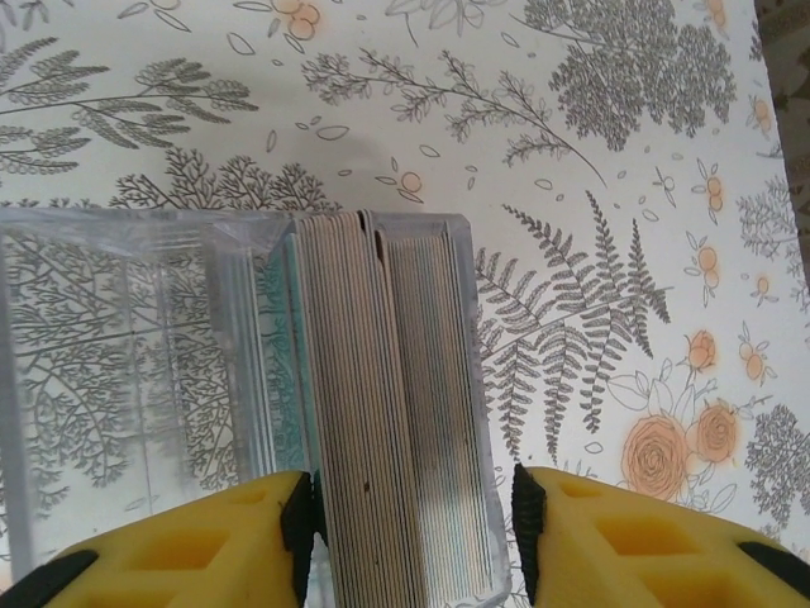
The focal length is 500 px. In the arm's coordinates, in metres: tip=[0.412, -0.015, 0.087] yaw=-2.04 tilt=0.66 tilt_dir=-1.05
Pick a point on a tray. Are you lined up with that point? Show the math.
Tray: at (125, 342)
Going straight down, the gripper lands at: (402, 484)
Offset right in the picture ~ -0.057 m
Offset up in the picture ~ 0.031 m
Picture right, in the arm's axes = (cos(yaw), sin(yaw)) = (cos(-2.04), sin(-2.04)) = (-0.452, -0.892)
Picture up, in the arm's axes = (-sin(yaw), cos(yaw)) = (0.892, -0.452)
Move = offset right * picture right + offset up * picture up = -0.057 * (-0.452, -0.892) + 0.031 * (0.892, -0.452) = (0.053, 0.037) m
Goal = tip + move = (0.412, -0.015) + (0.053, 0.037) = (0.465, 0.022) m
Distance to move = sqrt(0.053**2 + 0.037**2) = 0.065 m
Lined up (within 0.02 m)? 0.065 >= 0.02, so no
